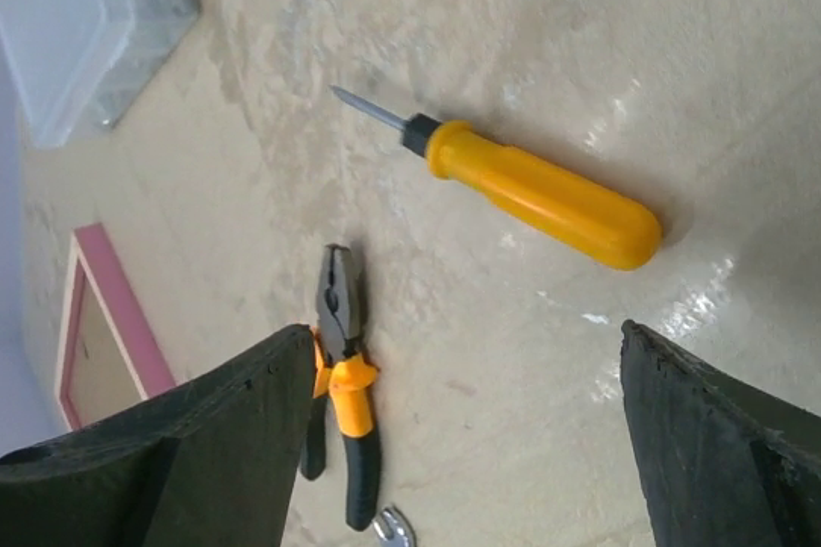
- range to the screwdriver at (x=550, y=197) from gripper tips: 46 mm
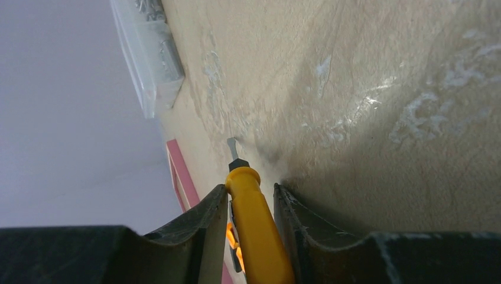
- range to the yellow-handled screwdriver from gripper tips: 44 mm
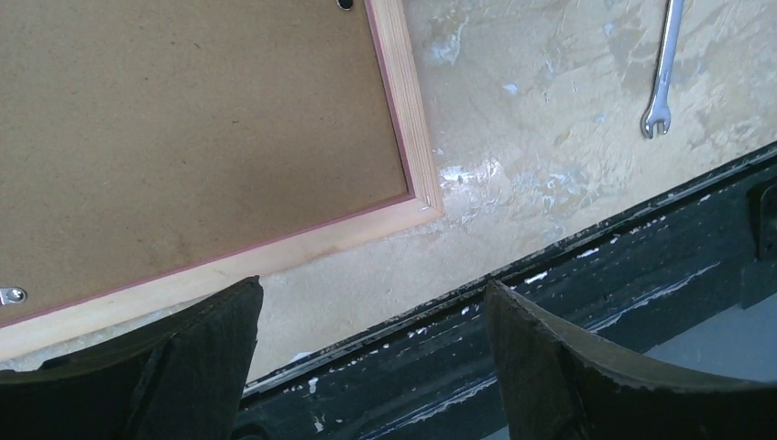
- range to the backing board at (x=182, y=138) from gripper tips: 115 mm
